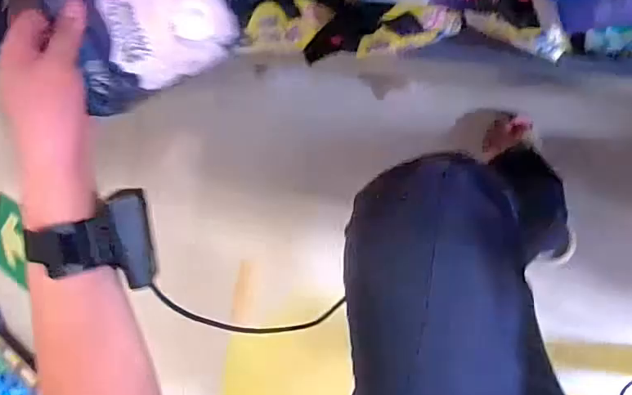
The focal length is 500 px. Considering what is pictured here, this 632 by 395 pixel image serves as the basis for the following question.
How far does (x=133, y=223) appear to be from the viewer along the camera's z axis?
33.8 cm

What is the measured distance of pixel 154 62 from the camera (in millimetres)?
353

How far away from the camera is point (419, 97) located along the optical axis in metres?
0.907

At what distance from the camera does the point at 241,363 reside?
3.531ft

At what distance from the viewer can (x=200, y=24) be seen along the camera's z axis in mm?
351

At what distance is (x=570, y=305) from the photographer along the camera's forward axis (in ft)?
2.723

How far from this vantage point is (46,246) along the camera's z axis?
0.304m

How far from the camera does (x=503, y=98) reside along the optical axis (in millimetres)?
797
